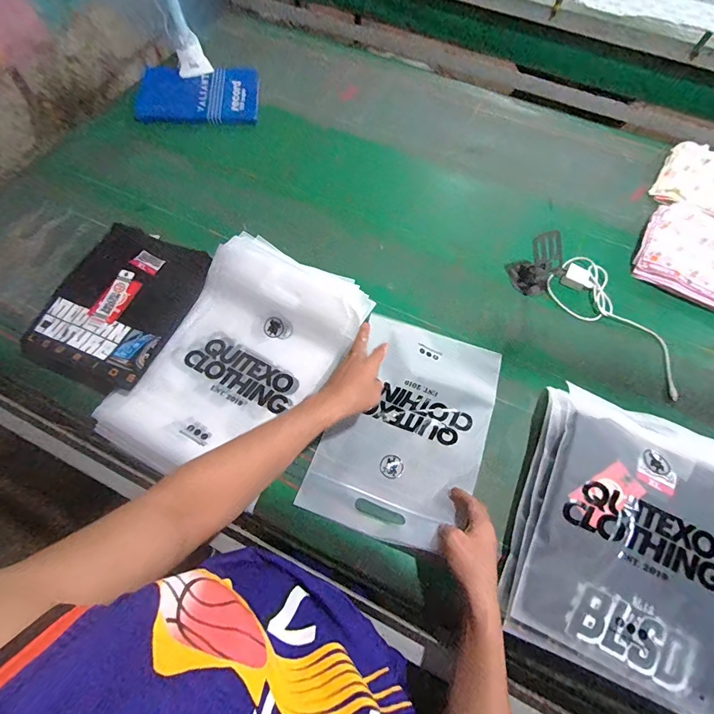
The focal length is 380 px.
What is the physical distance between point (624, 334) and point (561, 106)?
75.7 cm

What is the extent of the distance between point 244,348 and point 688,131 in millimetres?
1241

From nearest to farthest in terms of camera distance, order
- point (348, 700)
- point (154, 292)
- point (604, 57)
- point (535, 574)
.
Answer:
point (348, 700), point (535, 574), point (154, 292), point (604, 57)

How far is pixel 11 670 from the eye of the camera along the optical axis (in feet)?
0.601

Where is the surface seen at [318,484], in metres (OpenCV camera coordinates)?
(-0.058, 0.194, 0.582)

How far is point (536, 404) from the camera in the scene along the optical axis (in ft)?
2.131

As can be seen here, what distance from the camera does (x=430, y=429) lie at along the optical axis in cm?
63.0

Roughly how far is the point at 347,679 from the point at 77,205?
3.116 feet

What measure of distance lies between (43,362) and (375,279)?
0.584 m

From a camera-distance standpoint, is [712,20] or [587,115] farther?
[712,20]

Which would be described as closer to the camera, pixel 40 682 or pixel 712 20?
pixel 40 682

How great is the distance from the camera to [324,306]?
0.625 m

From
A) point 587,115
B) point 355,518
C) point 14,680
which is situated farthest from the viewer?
point 587,115

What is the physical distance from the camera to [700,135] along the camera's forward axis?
0.979 meters

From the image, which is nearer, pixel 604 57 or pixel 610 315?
pixel 610 315

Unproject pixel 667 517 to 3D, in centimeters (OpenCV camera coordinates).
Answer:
(39.9, 20.6, 49.2)

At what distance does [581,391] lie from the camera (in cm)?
60.5

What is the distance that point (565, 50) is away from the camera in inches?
54.37

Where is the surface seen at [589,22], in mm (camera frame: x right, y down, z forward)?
(843, -1212, 1388)

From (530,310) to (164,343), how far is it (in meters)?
0.670

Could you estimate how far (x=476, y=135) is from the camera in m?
0.983

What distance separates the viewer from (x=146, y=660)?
0.715 ft

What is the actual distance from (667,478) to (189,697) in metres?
0.592
